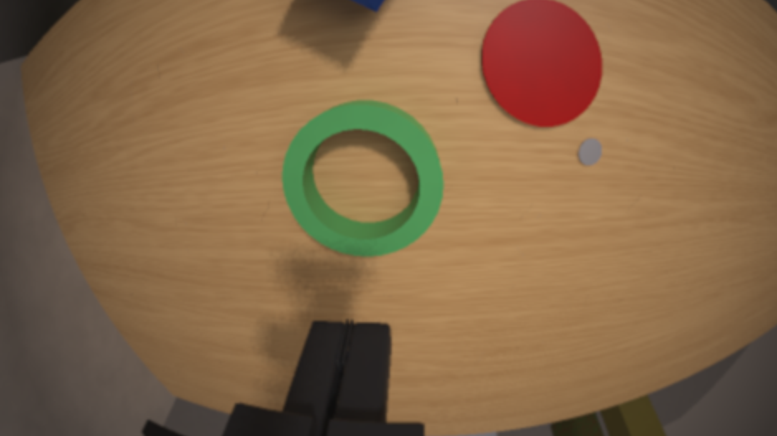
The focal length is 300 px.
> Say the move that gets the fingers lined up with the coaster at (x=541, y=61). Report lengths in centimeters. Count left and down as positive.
(-10.4, -10.0)
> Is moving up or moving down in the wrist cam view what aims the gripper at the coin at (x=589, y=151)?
up
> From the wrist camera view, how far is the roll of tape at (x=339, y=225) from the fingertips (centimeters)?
11.9
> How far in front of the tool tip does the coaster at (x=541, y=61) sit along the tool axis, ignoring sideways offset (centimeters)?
11.9
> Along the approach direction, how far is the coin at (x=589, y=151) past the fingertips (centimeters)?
12.3
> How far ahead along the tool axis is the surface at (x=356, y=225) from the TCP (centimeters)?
12.1
